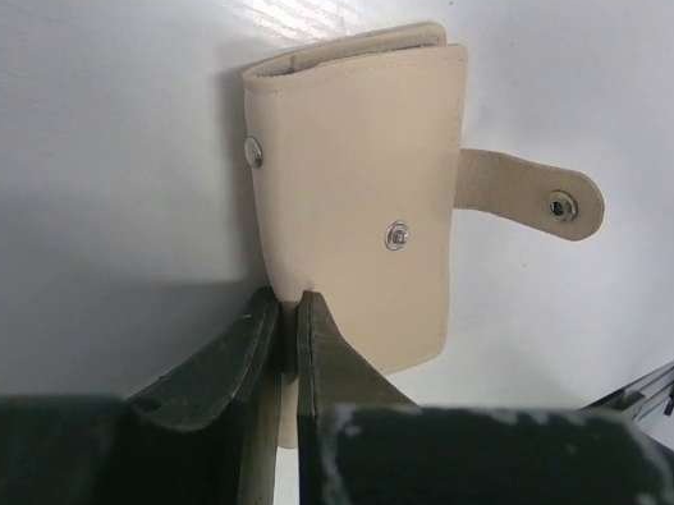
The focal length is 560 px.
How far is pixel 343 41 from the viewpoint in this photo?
0.14 m

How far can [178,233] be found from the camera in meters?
0.12

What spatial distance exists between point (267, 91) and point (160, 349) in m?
0.07

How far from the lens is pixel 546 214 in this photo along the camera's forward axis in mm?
160

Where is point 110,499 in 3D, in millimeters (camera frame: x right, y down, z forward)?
(-14, 15, 33)

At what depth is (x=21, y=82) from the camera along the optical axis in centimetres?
9.1

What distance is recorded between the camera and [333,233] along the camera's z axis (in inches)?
5.63

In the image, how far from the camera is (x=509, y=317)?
0.28m

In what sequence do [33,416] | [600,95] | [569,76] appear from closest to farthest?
1. [33,416]
2. [569,76]
3. [600,95]

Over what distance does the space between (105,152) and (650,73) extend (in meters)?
0.28

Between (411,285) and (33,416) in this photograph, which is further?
(411,285)

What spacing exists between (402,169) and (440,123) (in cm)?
1.8

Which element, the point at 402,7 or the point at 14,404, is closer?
the point at 14,404

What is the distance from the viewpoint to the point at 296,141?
0.407 ft

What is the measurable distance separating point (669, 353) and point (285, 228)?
2.061 feet

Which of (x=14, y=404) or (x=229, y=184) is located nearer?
(x=14, y=404)

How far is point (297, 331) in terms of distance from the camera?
0.360 feet

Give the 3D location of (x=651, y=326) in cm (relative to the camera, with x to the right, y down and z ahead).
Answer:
(27.9, 6.6, 50.5)

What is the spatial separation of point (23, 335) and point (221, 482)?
0.07m

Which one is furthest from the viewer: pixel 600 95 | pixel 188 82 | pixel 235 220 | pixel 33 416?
pixel 600 95

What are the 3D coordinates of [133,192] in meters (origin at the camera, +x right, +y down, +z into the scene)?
(-0.042, -0.013, 0.113)

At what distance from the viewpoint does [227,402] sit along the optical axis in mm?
76
